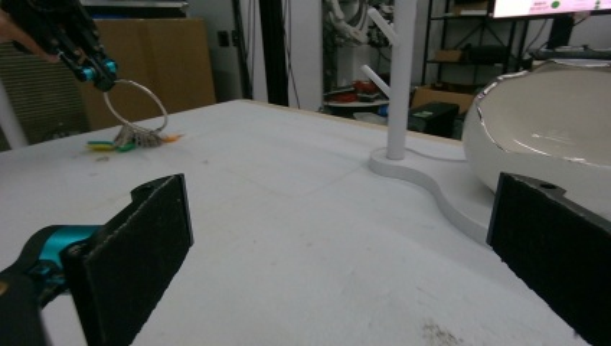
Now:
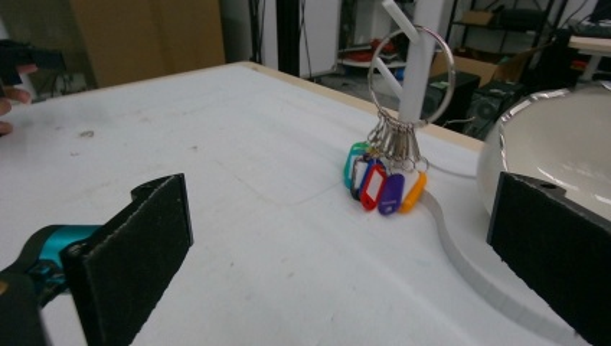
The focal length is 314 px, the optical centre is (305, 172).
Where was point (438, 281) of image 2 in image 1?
[444, 237]
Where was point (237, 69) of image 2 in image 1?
[234, 104]
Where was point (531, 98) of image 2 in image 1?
[497, 79]
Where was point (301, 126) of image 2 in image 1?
[301, 139]
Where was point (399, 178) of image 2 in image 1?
moved
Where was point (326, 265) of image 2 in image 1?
[341, 235]
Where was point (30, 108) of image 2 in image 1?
[47, 144]
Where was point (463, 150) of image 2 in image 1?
[450, 146]
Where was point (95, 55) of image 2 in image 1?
[93, 110]
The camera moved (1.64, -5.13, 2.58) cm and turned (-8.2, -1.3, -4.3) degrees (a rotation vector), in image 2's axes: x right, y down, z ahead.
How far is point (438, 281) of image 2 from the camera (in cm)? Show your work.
In image 1: (444, 237)
Lens distortion: small
Without the rotation = (444, 237) rotated by (8.2, 1.3, 4.3) degrees = (446, 202)
Disparity in y = 202 - 281 = -79 px
Pixels from centre = 202 - 172 = 30 px
Depth = (focal length * move down - pixels from centre * move ahead) / disparity = (314 * (-5.13) - 30 * 2.58) / (-79) = (-1610.82 - 77.4) / (-79) = -1688.22 / (-79) = 21.4 cm
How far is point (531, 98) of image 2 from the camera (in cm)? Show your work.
In image 1: (497, 79)
Lens distortion: small
Without the rotation = (497, 79) rotated by (8.2, 1.3, 4.3) degrees = (526, 42)
Disparity in y = 42 - 98 = -56 px
Pixels from centre = 42 - 172 = -130 px
Depth = (focal length * move down - pixels from centre * move ahead) / disparity = (314 * (-5.13) - (-130) * 2.58) / (-56) = (-1610.82 - (-335.4)) / (-56) = -1275.42 / (-56) = 22.8 cm
